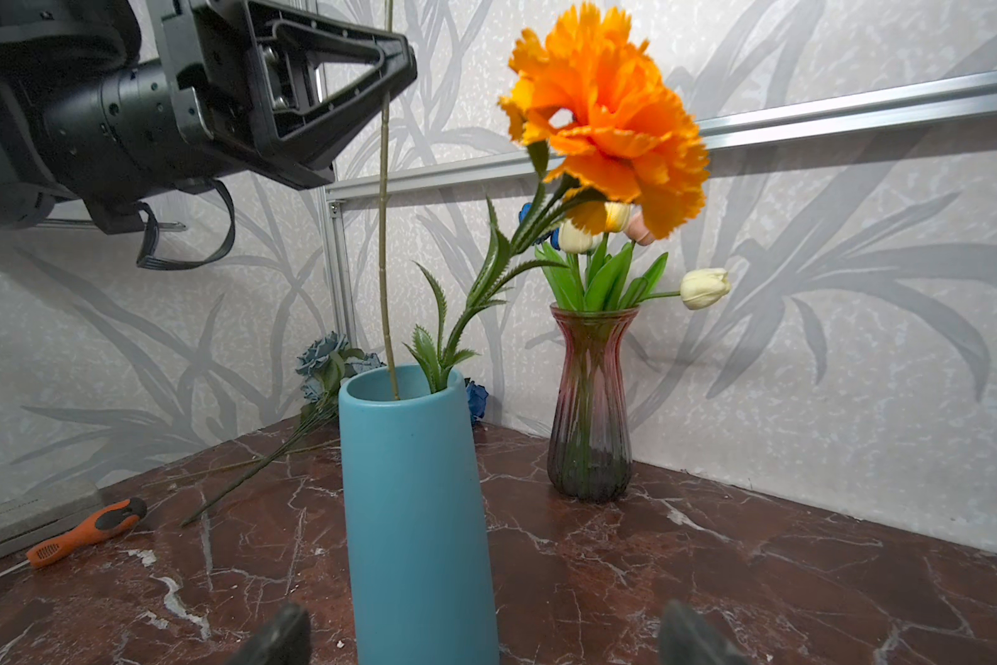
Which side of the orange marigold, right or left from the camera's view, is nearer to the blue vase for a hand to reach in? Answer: left
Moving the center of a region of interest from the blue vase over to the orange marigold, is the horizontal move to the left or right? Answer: right
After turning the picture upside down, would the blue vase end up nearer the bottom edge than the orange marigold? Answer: no
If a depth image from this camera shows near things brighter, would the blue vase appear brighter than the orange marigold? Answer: no
